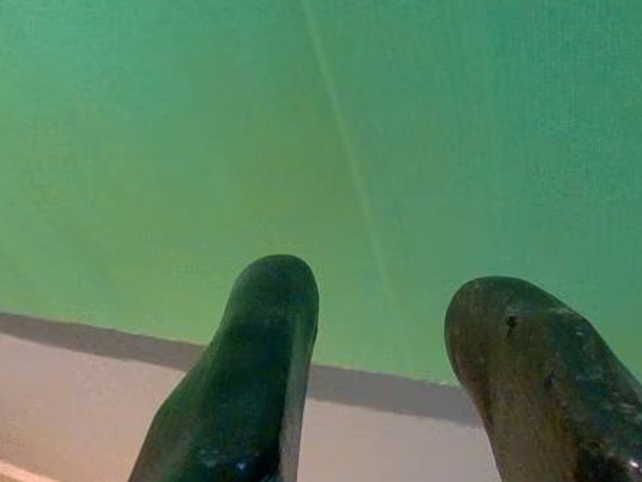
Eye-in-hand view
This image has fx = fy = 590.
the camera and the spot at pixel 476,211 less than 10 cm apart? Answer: No
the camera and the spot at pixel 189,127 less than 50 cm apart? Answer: Yes
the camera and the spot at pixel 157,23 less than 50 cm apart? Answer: Yes
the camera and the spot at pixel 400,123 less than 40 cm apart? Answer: Yes
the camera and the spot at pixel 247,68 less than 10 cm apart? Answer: No
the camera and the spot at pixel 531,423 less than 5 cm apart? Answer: No
